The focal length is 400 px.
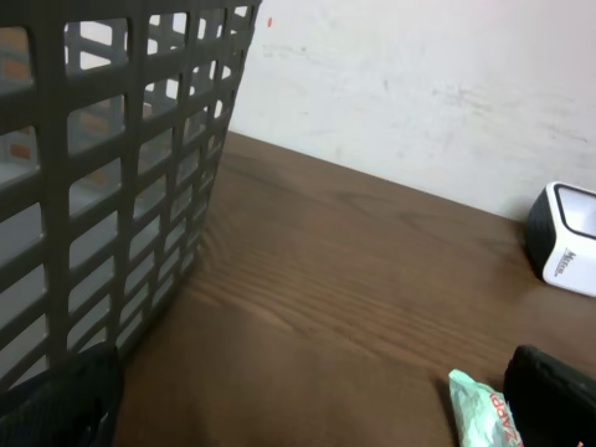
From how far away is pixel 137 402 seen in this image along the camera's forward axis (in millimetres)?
248

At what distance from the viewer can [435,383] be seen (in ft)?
1.011

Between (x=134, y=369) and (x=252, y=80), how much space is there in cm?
44.6

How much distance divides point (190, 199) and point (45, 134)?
154mm

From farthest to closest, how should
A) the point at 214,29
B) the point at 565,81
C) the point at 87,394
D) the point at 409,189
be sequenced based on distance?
the point at 409,189
the point at 565,81
the point at 214,29
the point at 87,394

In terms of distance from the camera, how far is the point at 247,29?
9.28 inches

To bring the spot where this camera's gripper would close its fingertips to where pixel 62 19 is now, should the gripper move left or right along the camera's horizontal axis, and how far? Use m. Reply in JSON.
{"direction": "left", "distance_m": 0.062}

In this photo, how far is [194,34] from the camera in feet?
0.573

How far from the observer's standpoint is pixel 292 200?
49.6 cm

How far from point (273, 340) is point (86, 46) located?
0.263 m

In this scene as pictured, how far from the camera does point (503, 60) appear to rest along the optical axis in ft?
1.640

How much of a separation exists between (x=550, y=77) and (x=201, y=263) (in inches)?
18.92

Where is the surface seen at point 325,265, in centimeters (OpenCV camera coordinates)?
(2.8, 4.1, 40.2)

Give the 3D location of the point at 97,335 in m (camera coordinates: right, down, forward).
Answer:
(-0.104, 0.058, 0.212)

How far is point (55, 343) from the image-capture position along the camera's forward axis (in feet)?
0.548

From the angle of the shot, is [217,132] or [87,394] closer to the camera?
[87,394]

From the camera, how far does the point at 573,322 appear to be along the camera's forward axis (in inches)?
16.15

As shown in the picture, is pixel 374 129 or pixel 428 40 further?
pixel 374 129

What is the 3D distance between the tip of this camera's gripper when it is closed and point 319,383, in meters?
0.209

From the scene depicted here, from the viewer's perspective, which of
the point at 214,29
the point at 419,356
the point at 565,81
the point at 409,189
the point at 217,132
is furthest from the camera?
the point at 409,189

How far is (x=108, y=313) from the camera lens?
0.692 feet

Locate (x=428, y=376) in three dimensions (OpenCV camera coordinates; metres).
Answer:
(0.103, 0.120, 0.312)

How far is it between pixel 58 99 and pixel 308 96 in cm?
49.8

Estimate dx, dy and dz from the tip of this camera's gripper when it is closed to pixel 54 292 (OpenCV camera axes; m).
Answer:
(-0.093, -0.008, 0.057)

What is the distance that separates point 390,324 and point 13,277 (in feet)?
0.958

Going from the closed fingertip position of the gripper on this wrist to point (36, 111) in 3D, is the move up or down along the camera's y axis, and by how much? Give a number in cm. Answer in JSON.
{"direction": "up", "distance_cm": 6.3}

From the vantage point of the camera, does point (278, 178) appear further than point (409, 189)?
No
